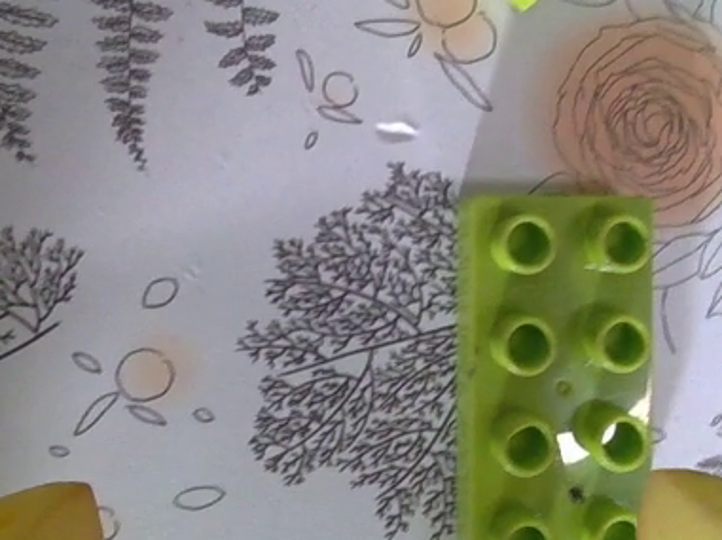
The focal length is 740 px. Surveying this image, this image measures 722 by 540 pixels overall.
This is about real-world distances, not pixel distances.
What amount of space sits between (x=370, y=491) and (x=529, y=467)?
0.091 feet

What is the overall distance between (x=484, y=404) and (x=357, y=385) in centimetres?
2.2

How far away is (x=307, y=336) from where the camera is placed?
0.412 ft

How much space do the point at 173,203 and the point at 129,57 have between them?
25mm

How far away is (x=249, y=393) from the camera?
125mm

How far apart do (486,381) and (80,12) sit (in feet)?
0.29

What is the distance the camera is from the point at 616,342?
0.12 meters

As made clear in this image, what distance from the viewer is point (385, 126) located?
12.6 cm

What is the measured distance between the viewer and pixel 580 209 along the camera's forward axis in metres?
0.12

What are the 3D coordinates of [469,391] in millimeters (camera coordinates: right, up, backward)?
(18, -20, -124)

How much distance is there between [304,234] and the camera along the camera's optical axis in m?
0.12

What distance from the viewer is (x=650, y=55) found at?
0.432 feet

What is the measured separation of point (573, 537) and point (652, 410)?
0.03 m

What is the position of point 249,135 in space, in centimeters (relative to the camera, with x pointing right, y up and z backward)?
(-1.9, 2.2, -12.3)

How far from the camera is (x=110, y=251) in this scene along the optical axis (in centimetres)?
12.0

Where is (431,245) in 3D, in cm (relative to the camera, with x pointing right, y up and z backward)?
(1.2, 0.4, -12.8)

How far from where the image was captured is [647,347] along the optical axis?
0.12 m
